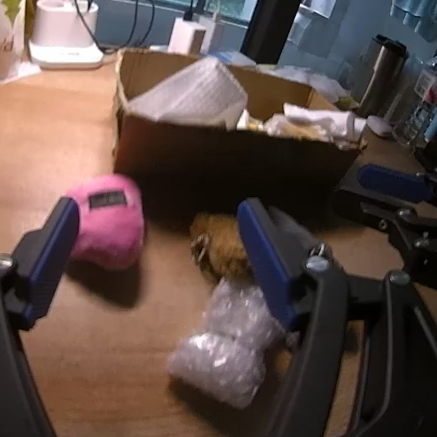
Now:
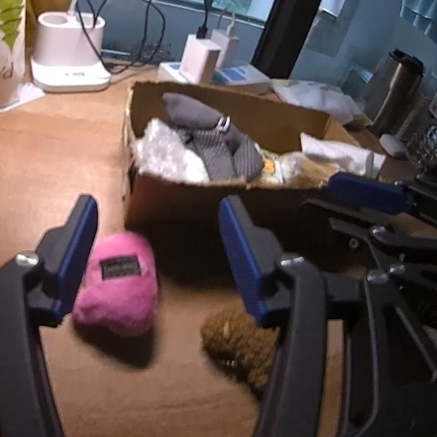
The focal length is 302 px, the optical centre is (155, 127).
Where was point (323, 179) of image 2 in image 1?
[304, 136]
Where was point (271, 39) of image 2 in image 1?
[257, 29]
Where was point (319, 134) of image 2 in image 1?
[303, 103]
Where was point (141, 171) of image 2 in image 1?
[129, 112]
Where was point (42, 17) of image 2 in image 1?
[40, 2]
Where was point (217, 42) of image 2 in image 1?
[203, 25]
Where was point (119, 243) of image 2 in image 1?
[106, 180]
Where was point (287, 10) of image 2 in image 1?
[271, 3]
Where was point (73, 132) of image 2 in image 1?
[68, 100]
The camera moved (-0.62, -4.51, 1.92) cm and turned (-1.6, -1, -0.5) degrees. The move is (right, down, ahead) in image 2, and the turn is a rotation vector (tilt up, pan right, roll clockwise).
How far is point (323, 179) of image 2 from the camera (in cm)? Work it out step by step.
Same point in image 1: (304, 136)
Lens distortion: too large to triangulate
Depth ≈ 26.6 cm
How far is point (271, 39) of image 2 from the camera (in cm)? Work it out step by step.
Same point in image 1: (257, 29)
Lens distortion: too large to triangulate
Depth ≈ 58.0 cm
